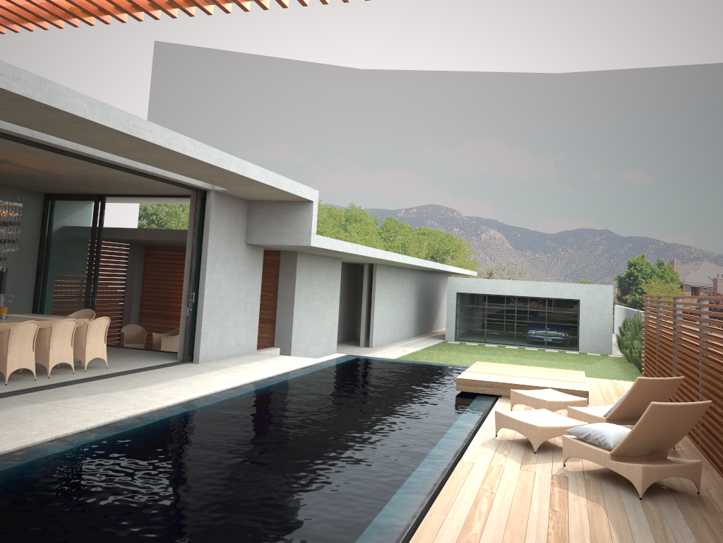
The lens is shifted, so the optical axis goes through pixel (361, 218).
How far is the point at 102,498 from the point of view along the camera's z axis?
462cm

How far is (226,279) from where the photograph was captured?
12.5m

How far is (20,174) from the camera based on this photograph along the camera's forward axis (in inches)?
447

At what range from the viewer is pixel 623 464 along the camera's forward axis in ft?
17.8

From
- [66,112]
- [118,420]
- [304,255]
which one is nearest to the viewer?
[66,112]

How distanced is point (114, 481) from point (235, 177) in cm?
591

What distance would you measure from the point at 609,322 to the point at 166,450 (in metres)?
22.9

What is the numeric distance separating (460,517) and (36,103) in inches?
214

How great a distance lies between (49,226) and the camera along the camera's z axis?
14033 millimetres

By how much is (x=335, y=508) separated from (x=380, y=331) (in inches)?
726

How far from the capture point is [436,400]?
30.5ft

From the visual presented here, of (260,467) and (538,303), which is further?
(538,303)

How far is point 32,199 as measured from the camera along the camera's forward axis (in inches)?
545

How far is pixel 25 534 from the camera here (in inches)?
155

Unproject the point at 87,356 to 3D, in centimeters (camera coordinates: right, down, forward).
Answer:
(-435, 219, 993)

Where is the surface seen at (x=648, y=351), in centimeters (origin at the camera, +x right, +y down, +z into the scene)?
(529, 243, 1150)

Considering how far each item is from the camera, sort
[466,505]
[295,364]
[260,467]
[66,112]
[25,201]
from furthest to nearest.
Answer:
[25,201]
[295,364]
[66,112]
[260,467]
[466,505]

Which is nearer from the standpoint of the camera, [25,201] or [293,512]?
[293,512]

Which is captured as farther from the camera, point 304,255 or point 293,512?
point 304,255

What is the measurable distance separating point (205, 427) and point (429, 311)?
82.3 feet

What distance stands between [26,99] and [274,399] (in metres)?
4.96

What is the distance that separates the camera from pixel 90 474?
5.15 meters

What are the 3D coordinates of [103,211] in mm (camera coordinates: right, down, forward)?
(-5658, -160, 13680)
